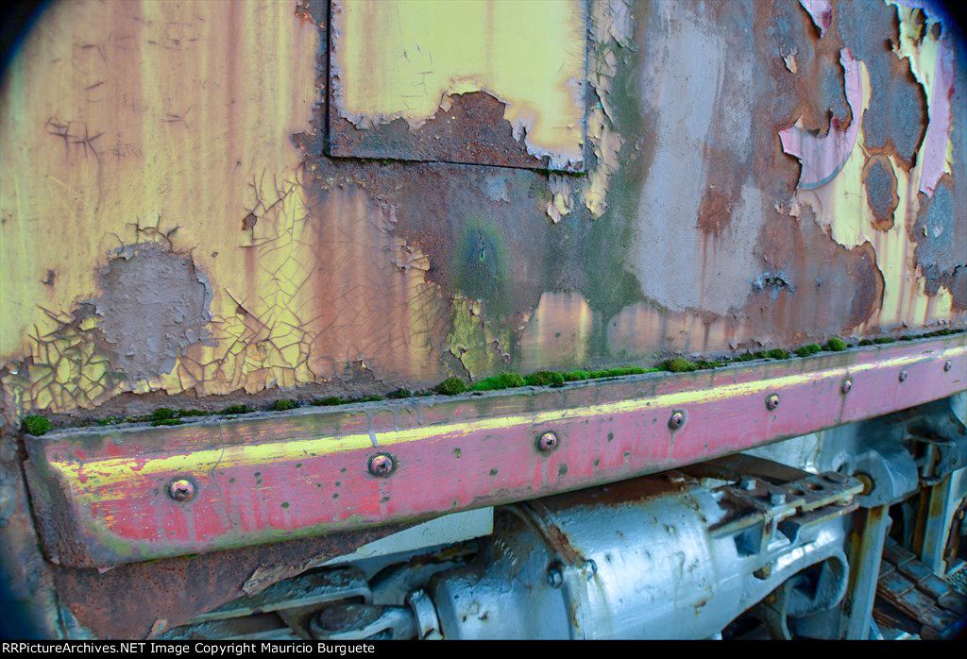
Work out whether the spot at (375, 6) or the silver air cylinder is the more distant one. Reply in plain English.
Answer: The silver air cylinder is farther.
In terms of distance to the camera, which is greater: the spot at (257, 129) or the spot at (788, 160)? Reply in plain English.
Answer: The spot at (788, 160) is the farther one.
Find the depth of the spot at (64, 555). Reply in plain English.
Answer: Estimated at 654 mm.
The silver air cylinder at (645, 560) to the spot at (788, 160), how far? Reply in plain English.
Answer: 604 mm or so.
